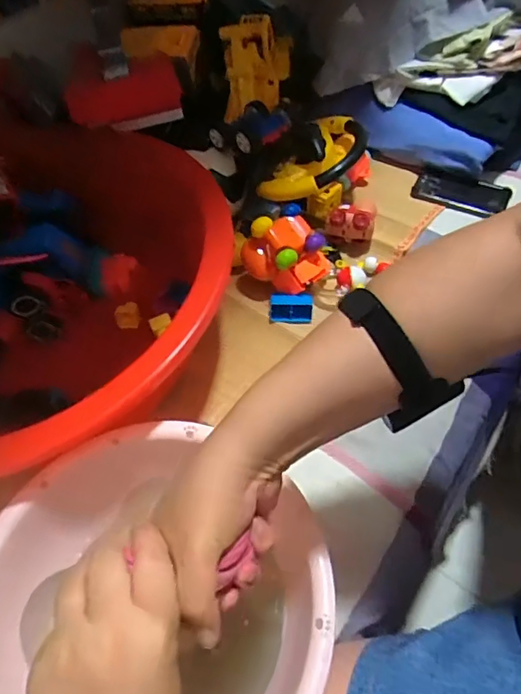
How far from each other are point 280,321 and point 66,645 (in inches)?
18.47

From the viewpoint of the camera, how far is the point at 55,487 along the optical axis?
51.3cm

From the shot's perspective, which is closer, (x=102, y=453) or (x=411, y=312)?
(x=411, y=312)

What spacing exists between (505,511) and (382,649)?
2.677ft

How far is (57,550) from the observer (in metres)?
0.533

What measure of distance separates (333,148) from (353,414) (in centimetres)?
55.1

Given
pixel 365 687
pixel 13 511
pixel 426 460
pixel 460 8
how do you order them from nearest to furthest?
pixel 365 687
pixel 13 511
pixel 426 460
pixel 460 8

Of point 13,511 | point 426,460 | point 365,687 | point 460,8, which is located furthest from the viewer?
point 460,8

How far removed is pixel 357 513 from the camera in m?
0.587

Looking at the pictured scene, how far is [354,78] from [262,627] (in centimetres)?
86.9

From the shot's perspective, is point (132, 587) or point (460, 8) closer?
point (132, 587)

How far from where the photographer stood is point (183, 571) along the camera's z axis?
1.105 ft

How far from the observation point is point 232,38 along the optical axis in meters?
0.752

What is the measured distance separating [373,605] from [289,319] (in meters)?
0.348

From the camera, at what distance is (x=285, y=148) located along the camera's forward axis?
2.334 feet

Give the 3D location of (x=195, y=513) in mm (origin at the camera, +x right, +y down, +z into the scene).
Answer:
(-43, 110, 355)

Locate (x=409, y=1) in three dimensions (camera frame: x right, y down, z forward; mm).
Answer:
(242, -561, 769)

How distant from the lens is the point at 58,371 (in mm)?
730

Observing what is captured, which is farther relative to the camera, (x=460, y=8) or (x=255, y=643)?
(x=460, y=8)

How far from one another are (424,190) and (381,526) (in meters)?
0.521

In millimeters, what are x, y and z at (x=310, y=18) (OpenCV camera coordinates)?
(105, -693, 1005)

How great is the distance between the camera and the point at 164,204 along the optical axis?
0.711 m

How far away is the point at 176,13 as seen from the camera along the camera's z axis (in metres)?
0.946
